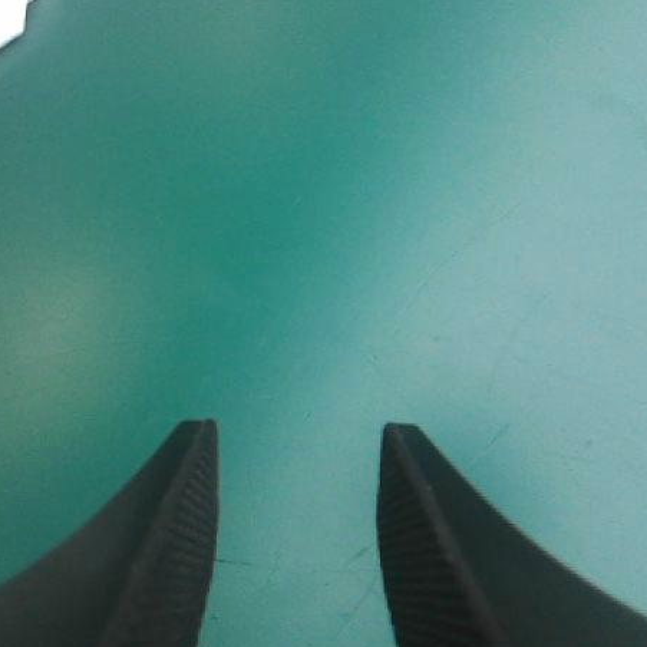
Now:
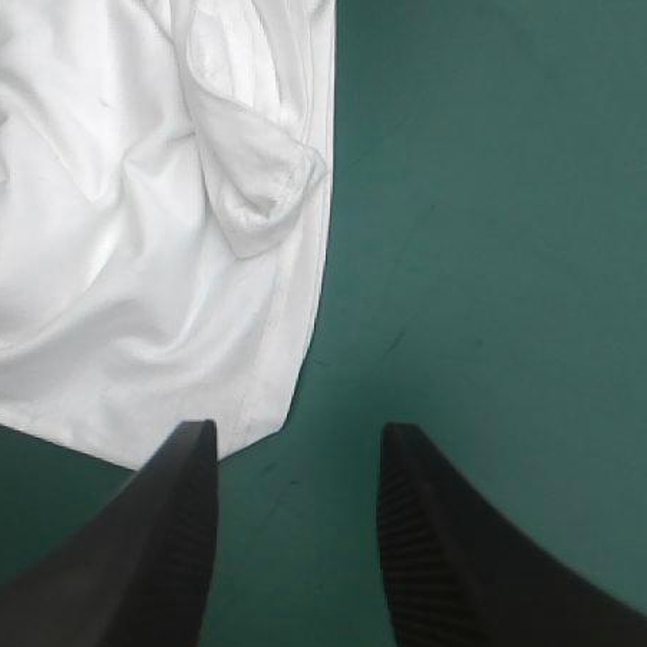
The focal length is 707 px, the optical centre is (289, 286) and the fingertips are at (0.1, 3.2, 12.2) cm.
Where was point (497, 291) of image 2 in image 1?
[610, 391]
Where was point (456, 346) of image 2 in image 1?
[564, 444]
